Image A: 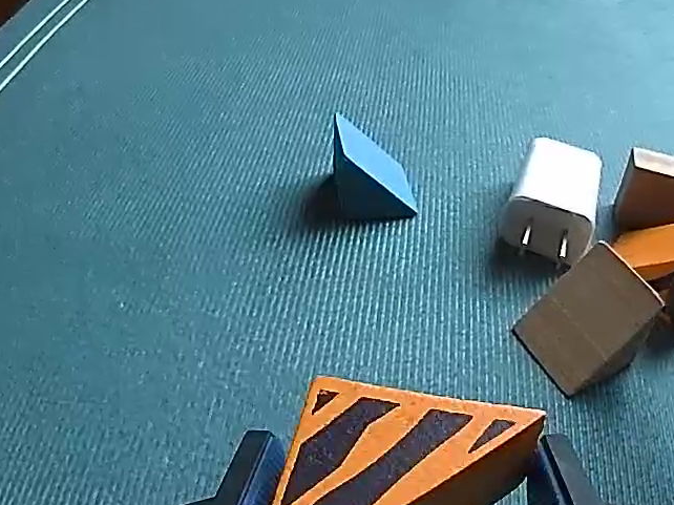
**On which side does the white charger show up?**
Right.

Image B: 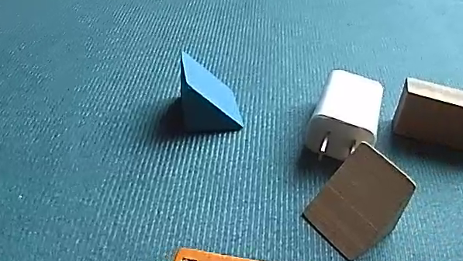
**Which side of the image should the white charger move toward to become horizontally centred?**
Left.

